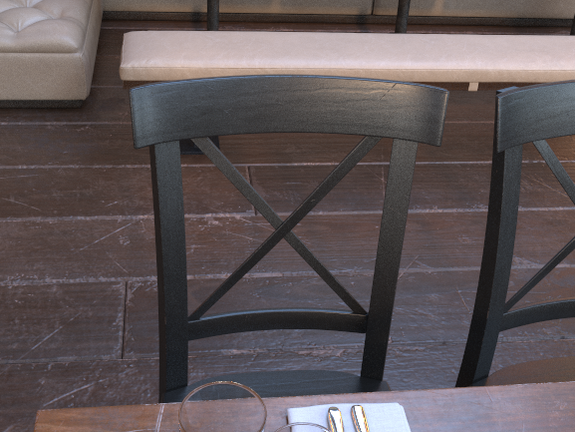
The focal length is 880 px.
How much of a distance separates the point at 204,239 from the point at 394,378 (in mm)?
779

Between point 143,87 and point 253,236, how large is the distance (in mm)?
1514

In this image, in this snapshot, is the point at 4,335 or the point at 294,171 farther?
the point at 294,171

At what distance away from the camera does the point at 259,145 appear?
3256 millimetres

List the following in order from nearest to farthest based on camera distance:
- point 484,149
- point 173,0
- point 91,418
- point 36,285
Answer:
point 91,418 → point 36,285 → point 484,149 → point 173,0

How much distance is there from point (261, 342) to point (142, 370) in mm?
319

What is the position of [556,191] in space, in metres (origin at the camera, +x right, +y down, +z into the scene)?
(0.95, -0.09, 3.10)

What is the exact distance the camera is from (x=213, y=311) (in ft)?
8.03

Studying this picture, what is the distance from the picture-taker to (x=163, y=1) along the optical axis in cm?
415

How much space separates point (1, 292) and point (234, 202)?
2.64ft

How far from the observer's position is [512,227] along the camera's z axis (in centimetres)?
146

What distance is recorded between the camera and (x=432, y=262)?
2.70 m

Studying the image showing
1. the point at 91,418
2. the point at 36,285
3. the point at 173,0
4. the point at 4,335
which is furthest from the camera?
the point at 173,0

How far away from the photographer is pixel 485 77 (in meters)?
3.04

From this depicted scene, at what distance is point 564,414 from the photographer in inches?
46.3

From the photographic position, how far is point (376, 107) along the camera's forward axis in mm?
1351

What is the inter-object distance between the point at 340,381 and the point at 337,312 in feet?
0.44

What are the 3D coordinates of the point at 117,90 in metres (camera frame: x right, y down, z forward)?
(-0.69, -0.51, 3.57)

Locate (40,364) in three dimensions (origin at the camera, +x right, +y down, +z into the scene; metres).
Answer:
(-0.62, 0.37, 2.24)

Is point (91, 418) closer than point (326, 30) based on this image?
Yes

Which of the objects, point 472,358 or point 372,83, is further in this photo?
point 472,358

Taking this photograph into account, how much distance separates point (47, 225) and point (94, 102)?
2.84 feet

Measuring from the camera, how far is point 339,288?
152 centimetres
